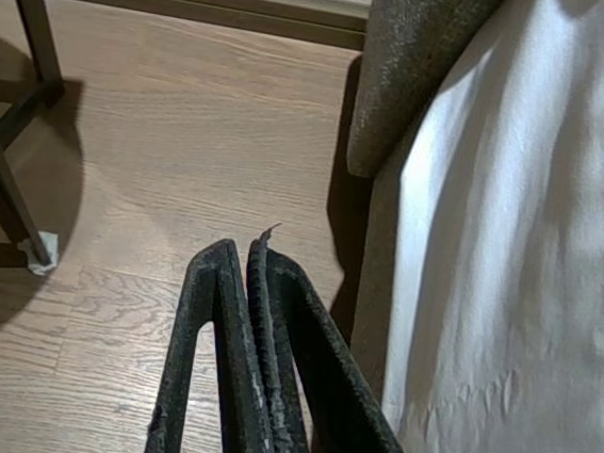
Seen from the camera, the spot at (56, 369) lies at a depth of 795 millimeters.
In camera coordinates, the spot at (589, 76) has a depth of 304 millimeters.
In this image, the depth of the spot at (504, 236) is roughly 335 millimeters.
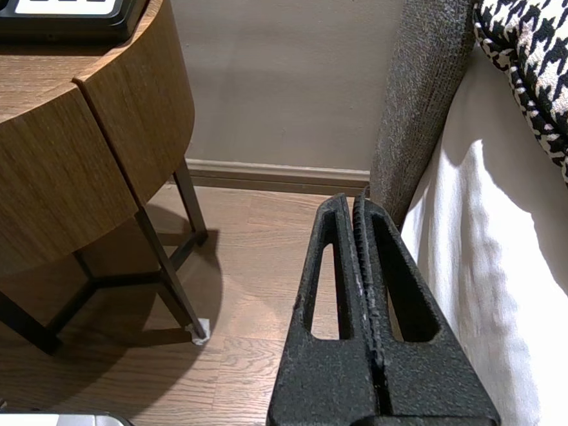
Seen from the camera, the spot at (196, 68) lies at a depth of 806 millimeters.
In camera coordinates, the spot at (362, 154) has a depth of 923 millimeters.
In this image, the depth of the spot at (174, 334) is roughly 899 millimeters.
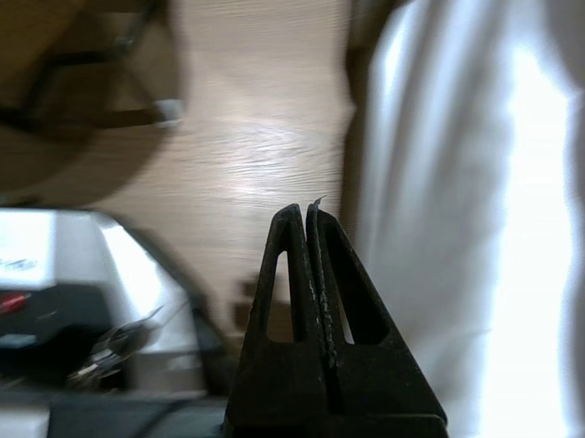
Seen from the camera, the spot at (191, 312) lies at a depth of 600 millimeters.
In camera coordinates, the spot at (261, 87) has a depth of 858 millimeters.
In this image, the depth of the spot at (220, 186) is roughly 849 millimeters.
